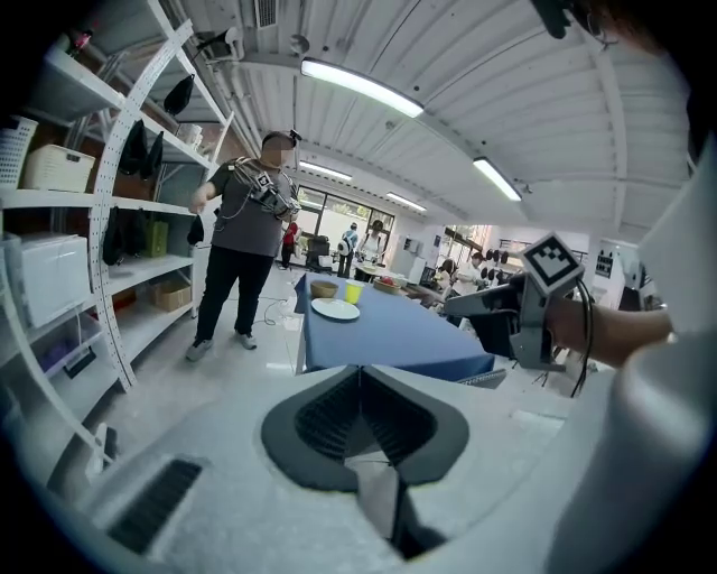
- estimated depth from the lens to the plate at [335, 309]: 51 cm
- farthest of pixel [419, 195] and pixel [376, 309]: Pixel [419, 195]
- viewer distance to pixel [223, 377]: 87 cm
